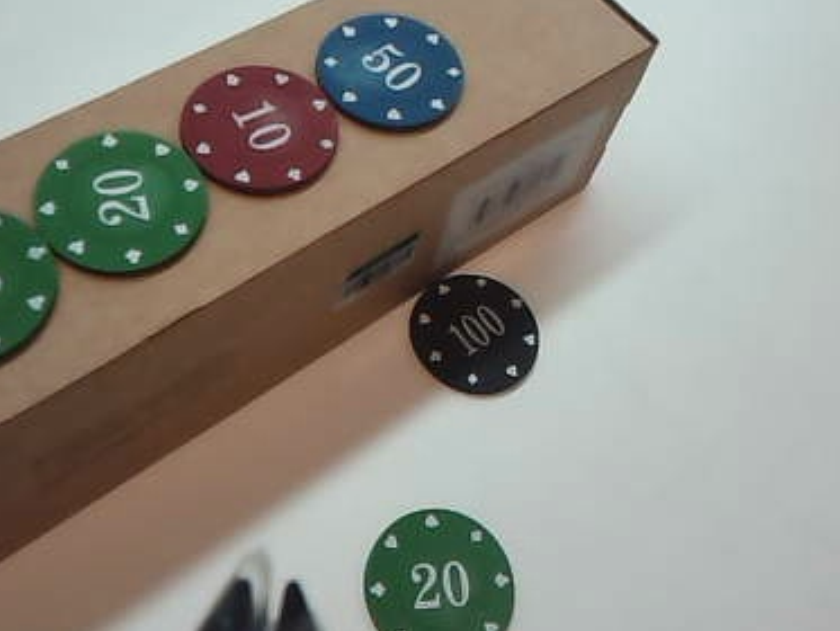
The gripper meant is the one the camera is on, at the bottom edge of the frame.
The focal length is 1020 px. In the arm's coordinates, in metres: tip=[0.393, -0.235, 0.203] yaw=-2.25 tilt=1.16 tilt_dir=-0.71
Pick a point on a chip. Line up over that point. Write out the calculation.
Chip: pixel (476, 334)
Spot straight below the gripper: below the image
Gap right in the image ≈ 0.053 m
Gap up in the image ≈ 0.130 m
Image right, in the arm's axes = (cos(yaw), sin(yaw)) = (cos(-2.25), sin(-2.25)) = (-0.628, -0.778)
Image up, in the arm's axes = (-sin(yaw), cos(yaw)) = (0.778, -0.628)
Move = gap right × image right + gap up × image up = 0.053 × (-0.628, -0.778) + 0.130 × (0.778, -0.628) = (0.068, -0.123) m
New position = tip + move = (0.393, -0.235) + (0.068, -0.123) = (0.461, -0.358) m
Distance to move = √(0.068² + (-0.123)²) = 0.141 m
Lined up before the move (within 0.02 m)? 0.141 ≥ 0.02, so no
